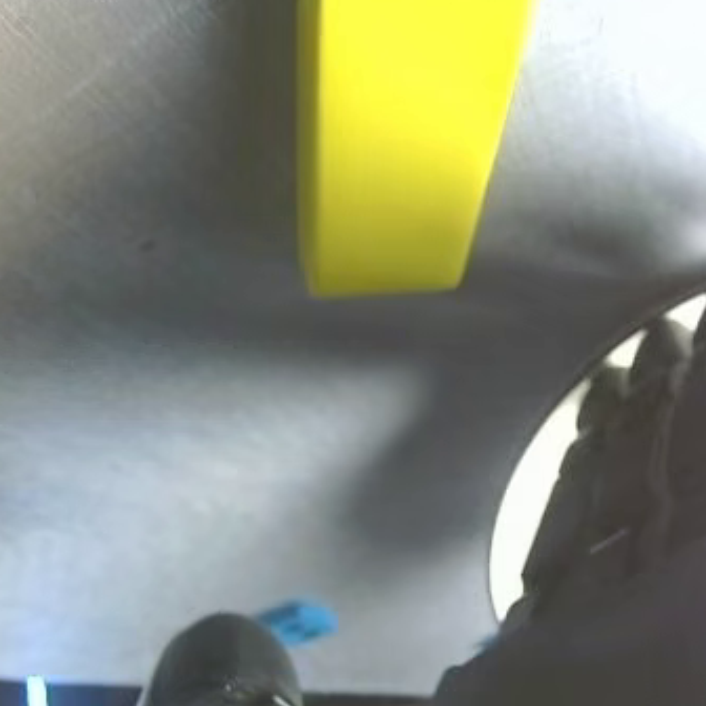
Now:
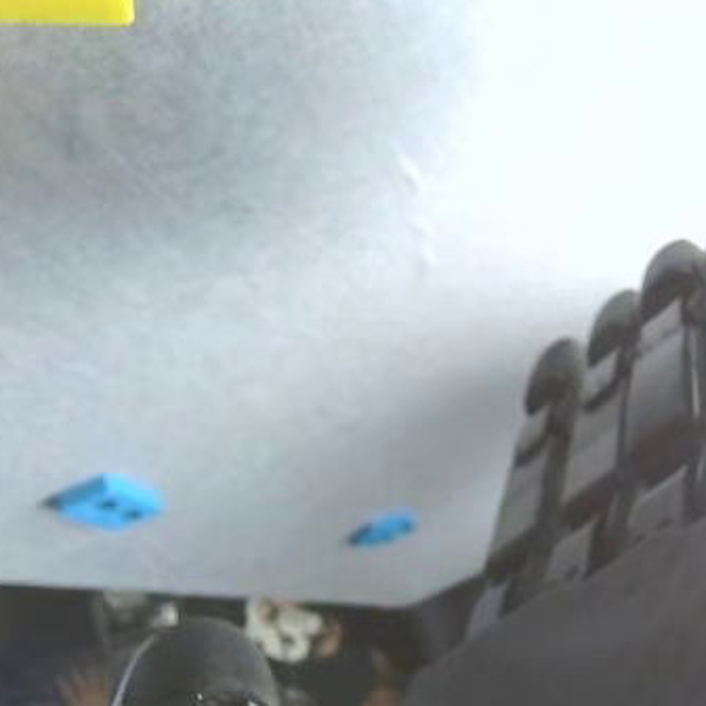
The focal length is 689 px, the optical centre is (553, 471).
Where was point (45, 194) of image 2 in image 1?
[326, 393]
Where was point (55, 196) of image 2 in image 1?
[333, 394]
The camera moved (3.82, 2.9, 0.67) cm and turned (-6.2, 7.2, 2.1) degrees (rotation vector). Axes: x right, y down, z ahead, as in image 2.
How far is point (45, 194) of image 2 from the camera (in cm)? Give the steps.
Match in image 1: (326, 393)
Lens distortion: small
Without the rotation = (326, 393) rotated by (6.2, -7.2, -2.1) degrees = (216, 321)
Disparity in x = 216 − 45 = 171 px
Pixels from centre = 216 − 553 = -337 px
Depth = (focal length × move right − pixels from centre × move ahead) ÷ disparity = (689 × 3.82 − (-337) × 0.67) ÷ 171 = (2631.98 − (-225.79)) ÷ 171 = 2857.77 ÷ 171 = 16.7 cm
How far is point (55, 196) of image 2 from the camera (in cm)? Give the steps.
Match in image 1: (333, 394)
Lens distortion: small
Without the rotation = (333, 394) rotated by (6.2, -7.2, -2.1) degrees = (224, 322)
Disparity in x = 224 − 55 = 169 px
Pixels from centre = 224 − 553 = -329 px
Depth = (focal length × move right − pixels from centre × move ahead) ÷ disparity = (689 × 3.82 − (-329) × 0.67) ÷ 169 = (2631.98 − (-220.43)) ÷ 169 = 2852.41 ÷ 169 = 16.9 cm
